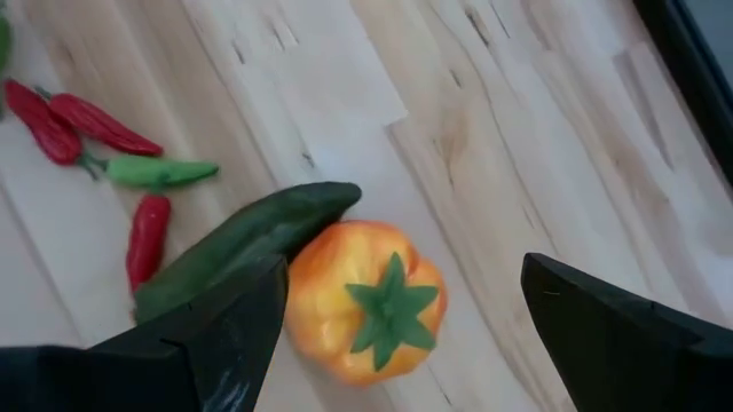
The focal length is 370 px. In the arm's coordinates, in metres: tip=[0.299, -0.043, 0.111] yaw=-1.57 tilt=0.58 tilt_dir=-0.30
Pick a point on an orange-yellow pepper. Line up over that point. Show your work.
Orange-yellow pepper: at (367, 302)
Spot straight below the gripper: (373, 273)
Gap right in the picture ≈ -0.003 m
Gap up in the picture ≈ -0.013 m
Picture right, in the arm's axes = (cos(yaw), sin(yaw)) = (cos(-1.57), sin(-1.57)) = (0.001, -1.000)
Picture up, in the arm's axes = (-sin(yaw), cos(yaw)) = (1.000, 0.001)
Move = gap right × picture right + gap up × picture up = -0.003 × (0.001, -1.000) + (-0.013) × (1.000, 0.001) = (-0.013, 0.003) m
Goal = tip + move = (0.299, -0.043) + (-0.013, 0.003) = (0.286, -0.040) m
Length of the move = √((-0.013)² + 0.003²) = 0.013 m
Already lined up (within 0.02 m)? 0.013 < 0.02, so yes
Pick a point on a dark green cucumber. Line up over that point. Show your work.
Dark green cucumber: at (235, 245)
Spot straight below the gripper: (373, 273)
Gap right in the picture ≈ -0.064 m
Gap up in the picture ≈ 0.014 m
Picture right, in the arm's axes = (cos(yaw), sin(yaw)) = (cos(-1.57), sin(-1.57)) = (0.001, -1.000)
Picture up, in the arm's axes = (-sin(yaw), cos(yaw)) = (1.000, 0.001)
Move = gap right × picture right + gap up × picture up = -0.064 × (0.001, -1.000) + 0.014 × (1.000, 0.001) = (0.014, 0.064) m
Goal = tip + move = (0.299, -0.043) + (0.014, 0.064) = (0.313, 0.021) m
Length of the move = √(0.014² + 0.064²) = 0.066 m
Already lined up (within 0.02 m)? 0.066 ≥ 0.02, so no
